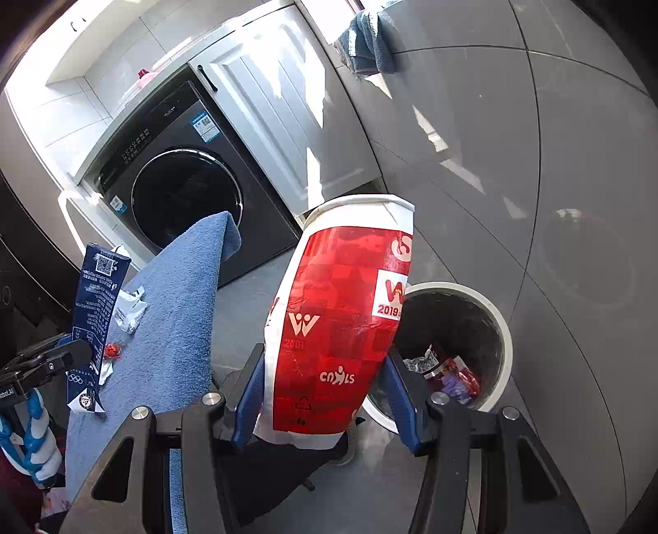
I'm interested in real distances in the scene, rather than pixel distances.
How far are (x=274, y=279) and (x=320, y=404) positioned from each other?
3.141ft

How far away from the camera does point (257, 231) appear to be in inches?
39.54

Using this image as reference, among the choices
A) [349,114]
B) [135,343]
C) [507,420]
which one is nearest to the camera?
[507,420]

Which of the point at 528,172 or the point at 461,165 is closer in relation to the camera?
the point at 528,172

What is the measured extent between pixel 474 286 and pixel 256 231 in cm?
82.4

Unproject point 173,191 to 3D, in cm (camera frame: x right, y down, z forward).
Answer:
(-56.5, -35.5, 77.6)

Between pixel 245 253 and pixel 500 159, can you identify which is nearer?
pixel 500 159

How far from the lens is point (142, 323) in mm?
343

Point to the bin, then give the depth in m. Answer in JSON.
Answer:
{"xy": [498, 316], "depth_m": 0.312}

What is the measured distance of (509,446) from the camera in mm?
49

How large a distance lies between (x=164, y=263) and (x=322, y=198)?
0.707 metres

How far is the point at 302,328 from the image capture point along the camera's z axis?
105 millimetres

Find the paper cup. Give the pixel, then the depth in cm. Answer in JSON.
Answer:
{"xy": [341, 329], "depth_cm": 10.5}

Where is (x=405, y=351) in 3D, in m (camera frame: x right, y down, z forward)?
(0.163, 0.133, 0.482)

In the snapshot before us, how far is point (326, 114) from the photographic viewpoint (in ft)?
2.435

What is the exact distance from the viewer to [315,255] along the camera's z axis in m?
0.116

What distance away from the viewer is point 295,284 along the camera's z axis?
0.372 feet

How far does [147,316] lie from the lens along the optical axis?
13.59 inches

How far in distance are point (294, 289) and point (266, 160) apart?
2.877 feet
